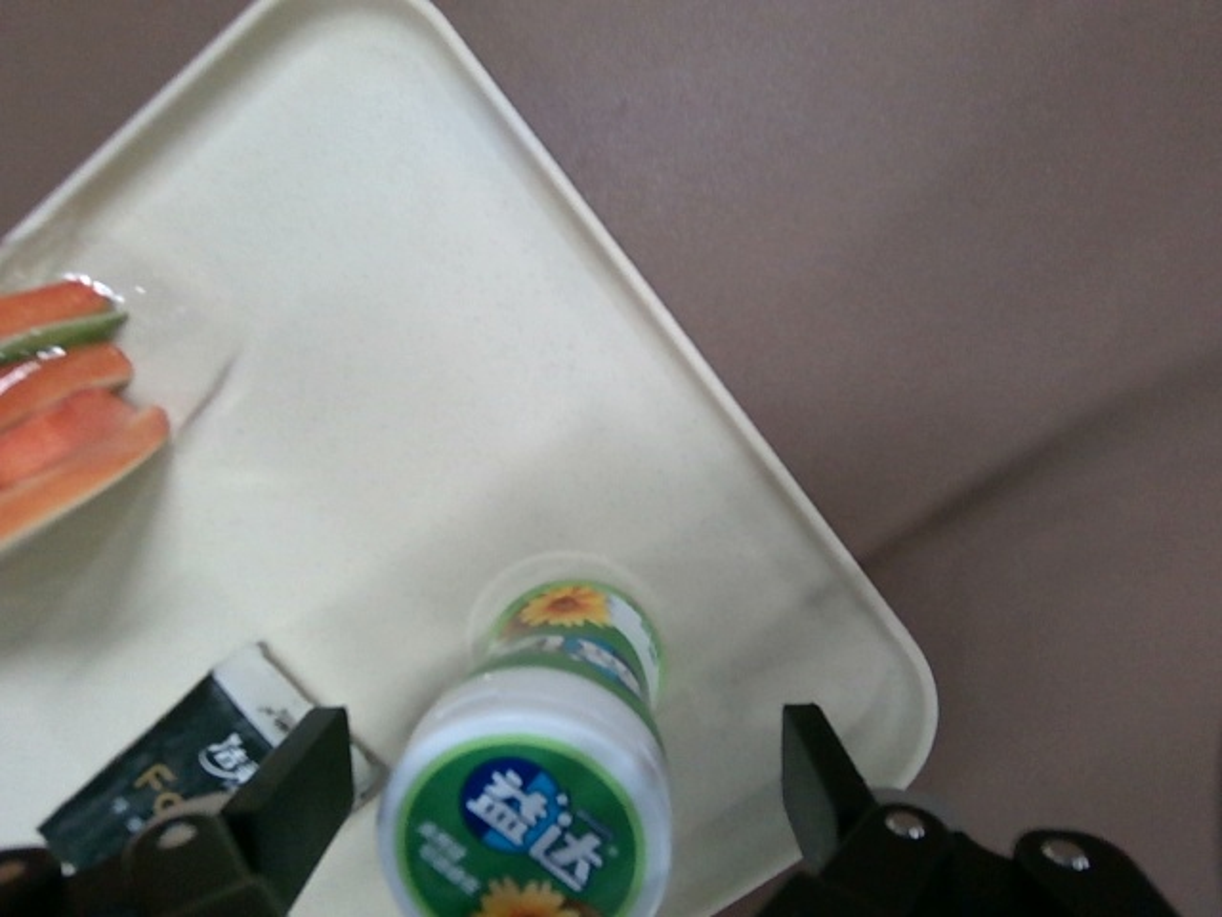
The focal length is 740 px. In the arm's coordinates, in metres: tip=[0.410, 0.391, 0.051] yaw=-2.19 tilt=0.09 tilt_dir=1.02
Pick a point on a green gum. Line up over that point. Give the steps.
Green gum: at (545, 765)
Spot straight below the gripper: (573, 712)
Error right in the picture ≈ 0.000 m
Error up in the picture ≈ 0.004 m
Picture right, in the arm's axes = (cos(yaw), sin(yaw)) = (cos(-2.19), sin(-2.19)) = (-0.580, -0.814)
Picture up, in the arm's axes = (-sin(yaw), cos(yaw)) = (0.814, -0.580)
Move = error right × picture right + error up × picture up = 0.000 × (-0.580, -0.814) + 0.004 × (0.814, -0.580) = (0.003, -0.002) m
Goal = tip + move = (0.410, 0.391) + (0.003, -0.002) = (0.413, 0.389) m
Length of the move = √(0.003² + (-0.002)²) = 0.004 m
Lined up before moving (within 0.02 m)? 0.004 < 0.02, so yes
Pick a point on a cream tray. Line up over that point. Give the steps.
Cream tray: at (478, 344)
Spot straight below the gripper: (573, 712)
Error right in the picture ≈ -0.032 m
Error up in the picture ≈ 0.078 m
Picture right, in the arm's axes = (cos(yaw), sin(yaw)) = (cos(-2.19), sin(-2.19)) = (-0.580, -0.814)
Picture up, in the arm's axes = (-sin(yaw), cos(yaw)) = (0.814, -0.580)
Move = error right × picture right + error up × picture up = -0.032 × (-0.580, -0.814) + 0.078 × (0.814, -0.580) = (0.082, -0.019) m
Goal = tip + move = (0.410, 0.391) + (0.082, -0.019) = (0.492, 0.372) m
Length of the move = √(0.082² + (-0.019)²) = 0.084 m
Lined up before moving (within 0.02 m)? 0.084 ≥ 0.02, so no
